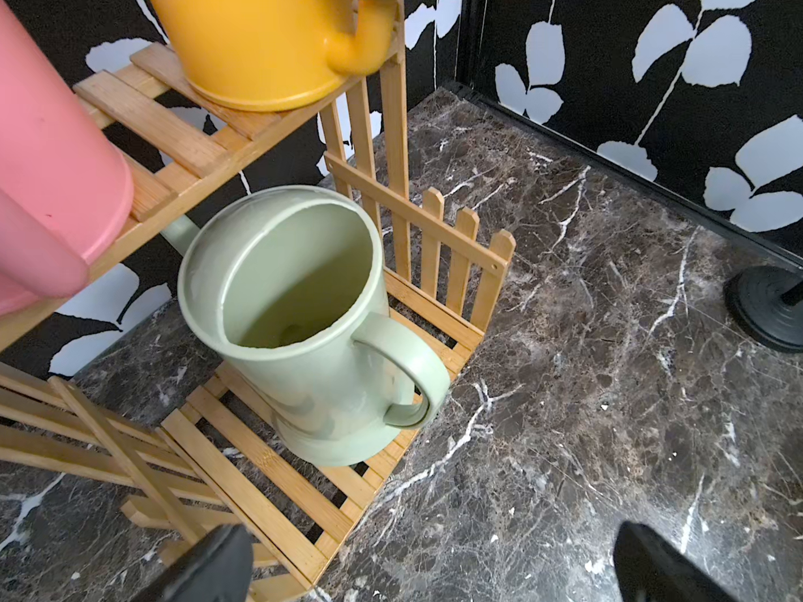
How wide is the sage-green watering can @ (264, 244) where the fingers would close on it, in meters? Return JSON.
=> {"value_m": 0.089}
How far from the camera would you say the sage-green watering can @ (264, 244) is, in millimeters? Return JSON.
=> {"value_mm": 212}
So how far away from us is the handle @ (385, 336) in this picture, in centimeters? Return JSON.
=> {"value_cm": 20.3}
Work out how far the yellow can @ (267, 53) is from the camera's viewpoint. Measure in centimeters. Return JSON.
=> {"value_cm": 17.0}
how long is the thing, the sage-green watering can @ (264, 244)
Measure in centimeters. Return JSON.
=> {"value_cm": 22.6}
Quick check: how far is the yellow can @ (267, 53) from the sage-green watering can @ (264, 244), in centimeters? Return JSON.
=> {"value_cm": 8.5}
